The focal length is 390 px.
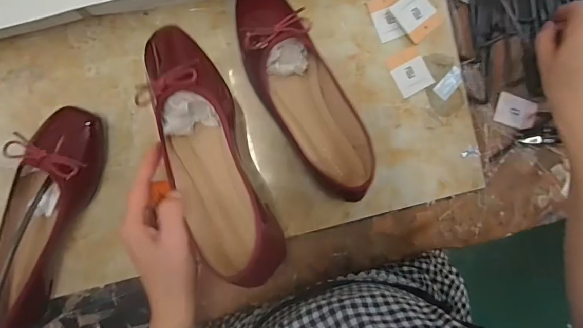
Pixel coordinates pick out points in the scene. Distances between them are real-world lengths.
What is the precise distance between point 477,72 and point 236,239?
1.142ft

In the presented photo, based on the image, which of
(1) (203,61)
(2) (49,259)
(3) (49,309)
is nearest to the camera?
(1) (203,61)

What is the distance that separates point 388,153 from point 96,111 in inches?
13.10

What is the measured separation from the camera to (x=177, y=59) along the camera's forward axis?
0.368 m

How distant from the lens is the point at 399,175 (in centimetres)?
45.7

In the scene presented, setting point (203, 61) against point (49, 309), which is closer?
point (203, 61)

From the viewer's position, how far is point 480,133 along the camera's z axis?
46.6 centimetres

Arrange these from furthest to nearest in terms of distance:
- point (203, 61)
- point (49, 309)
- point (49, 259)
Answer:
point (49, 309)
point (49, 259)
point (203, 61)

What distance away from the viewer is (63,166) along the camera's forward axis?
0.393m

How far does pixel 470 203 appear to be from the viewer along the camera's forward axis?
18.30 inches

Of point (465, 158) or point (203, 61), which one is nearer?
point (203, 61)

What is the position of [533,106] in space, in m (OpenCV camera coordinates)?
(0.299, -0.071, 0.471)

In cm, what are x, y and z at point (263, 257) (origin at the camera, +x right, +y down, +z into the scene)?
(-2.3, 7.9, 32.7)

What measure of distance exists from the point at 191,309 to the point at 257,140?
0.191m

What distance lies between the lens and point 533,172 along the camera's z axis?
471mm

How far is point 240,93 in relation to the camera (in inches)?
17.27

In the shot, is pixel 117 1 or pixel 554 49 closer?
pixel 554 49

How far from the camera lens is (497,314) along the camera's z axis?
1019 mm

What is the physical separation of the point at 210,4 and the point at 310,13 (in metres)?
0.113

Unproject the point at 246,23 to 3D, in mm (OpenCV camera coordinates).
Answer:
(-48, -150, 421)

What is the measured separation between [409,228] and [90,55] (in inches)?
16.32

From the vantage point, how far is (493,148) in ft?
1.530

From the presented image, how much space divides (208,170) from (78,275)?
0.213 metres
